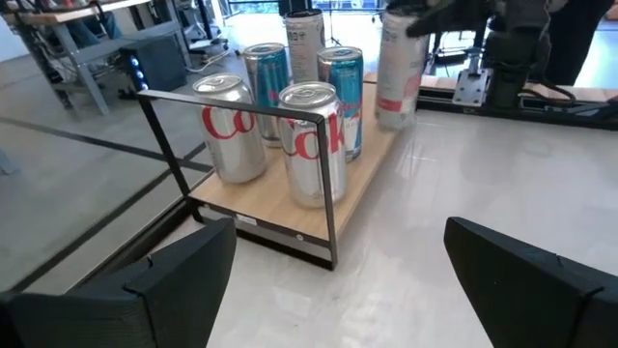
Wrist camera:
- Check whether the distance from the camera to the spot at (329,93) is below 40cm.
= yes
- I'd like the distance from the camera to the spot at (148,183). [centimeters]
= 190.8
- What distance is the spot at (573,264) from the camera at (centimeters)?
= 7.1
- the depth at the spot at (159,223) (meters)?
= 0.399
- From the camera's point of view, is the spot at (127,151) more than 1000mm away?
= yes
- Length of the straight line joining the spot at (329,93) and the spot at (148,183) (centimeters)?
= 191.3
